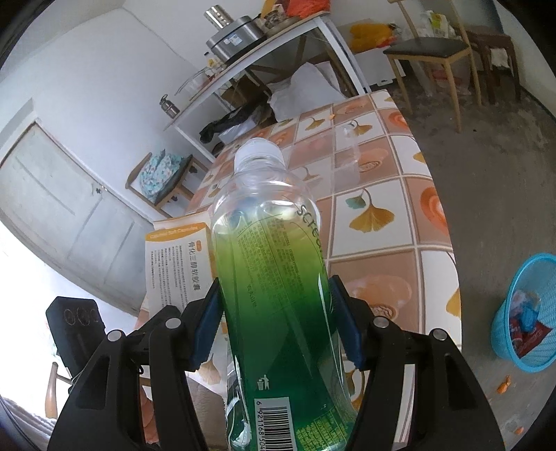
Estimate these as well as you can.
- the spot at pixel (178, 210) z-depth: 1.62m
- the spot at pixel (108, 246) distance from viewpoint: 1.46m
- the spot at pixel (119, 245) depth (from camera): 1.55m
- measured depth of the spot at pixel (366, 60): 1.14m
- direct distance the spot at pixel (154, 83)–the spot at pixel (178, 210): 1.50m
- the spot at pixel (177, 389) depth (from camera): 0.04m
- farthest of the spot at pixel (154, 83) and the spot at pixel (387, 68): The spot at pixel (154, 83)
